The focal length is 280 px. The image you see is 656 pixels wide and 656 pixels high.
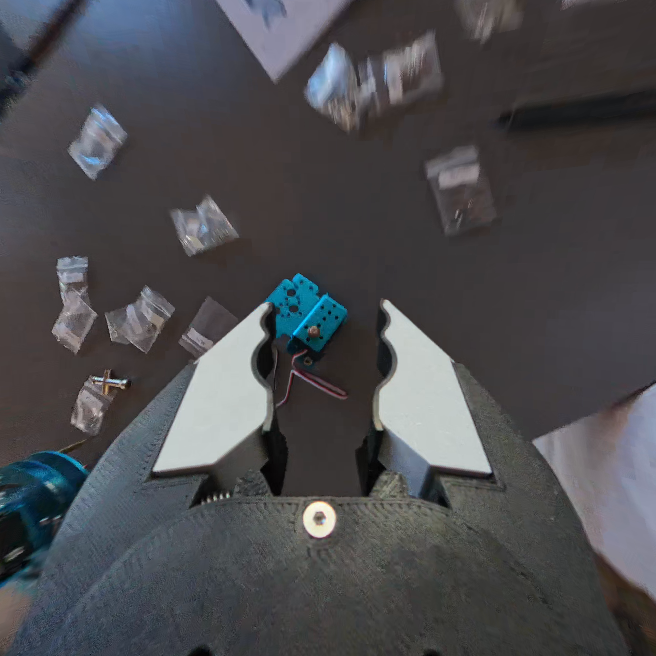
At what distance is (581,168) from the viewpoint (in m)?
0.21

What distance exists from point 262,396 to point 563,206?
0.885 ft

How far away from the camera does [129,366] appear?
0.31m

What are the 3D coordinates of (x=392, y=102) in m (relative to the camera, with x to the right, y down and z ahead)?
(0.054, -0.188, 0.229)

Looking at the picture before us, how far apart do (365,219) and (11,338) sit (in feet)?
1.45

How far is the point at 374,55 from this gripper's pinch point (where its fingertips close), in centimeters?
23.0

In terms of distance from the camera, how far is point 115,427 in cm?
31.6

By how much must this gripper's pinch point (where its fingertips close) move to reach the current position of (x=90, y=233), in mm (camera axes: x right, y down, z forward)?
(-259, -88, 148)

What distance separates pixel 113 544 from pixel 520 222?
0.29m

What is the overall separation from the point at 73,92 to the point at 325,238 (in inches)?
12.29

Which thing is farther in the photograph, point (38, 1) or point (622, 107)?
point (38, 1)

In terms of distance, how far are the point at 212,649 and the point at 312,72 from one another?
336mm

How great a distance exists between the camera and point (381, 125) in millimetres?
235

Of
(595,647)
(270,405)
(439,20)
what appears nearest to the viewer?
(595,647)

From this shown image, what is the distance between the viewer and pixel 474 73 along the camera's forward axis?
0.713ft

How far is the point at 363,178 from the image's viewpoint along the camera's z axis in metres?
0.24

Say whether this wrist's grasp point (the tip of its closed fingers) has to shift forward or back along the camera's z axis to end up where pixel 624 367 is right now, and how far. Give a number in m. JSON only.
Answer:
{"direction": "forward", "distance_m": 0.065}

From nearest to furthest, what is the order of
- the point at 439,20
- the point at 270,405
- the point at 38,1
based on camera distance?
the point at 270,405, the point at 439,20, the point at 38,1

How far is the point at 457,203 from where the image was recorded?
22.9cm

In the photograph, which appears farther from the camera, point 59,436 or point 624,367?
point 59,436

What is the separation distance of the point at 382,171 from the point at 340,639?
0.893 ft

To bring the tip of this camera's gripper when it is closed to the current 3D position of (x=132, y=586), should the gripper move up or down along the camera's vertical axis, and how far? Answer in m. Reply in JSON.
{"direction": "down", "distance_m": 0.054}

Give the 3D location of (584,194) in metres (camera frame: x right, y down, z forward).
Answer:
(0.197, -0.103, 0.212)

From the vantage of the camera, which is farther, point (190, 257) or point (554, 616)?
point (190, 257)

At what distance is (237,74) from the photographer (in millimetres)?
254

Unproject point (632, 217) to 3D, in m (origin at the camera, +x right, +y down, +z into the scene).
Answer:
(0.229, -0.083, 0.207)

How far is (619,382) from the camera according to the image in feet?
0.72
